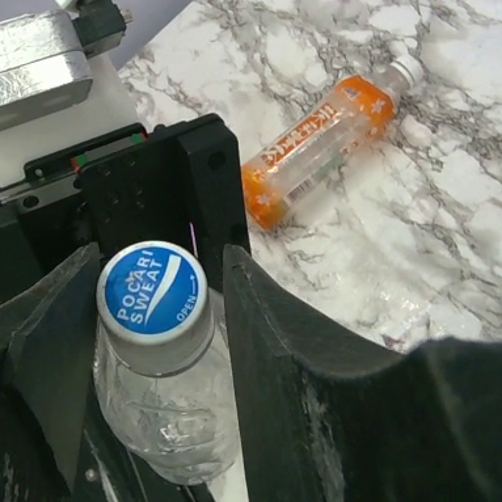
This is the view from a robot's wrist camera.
I'm about to grab the cap seen at [154, 308]. How wide is it?
Answer: 2.8 cm
distance camera the bottle seen at [354, 114]
Answer: 47.8 cm
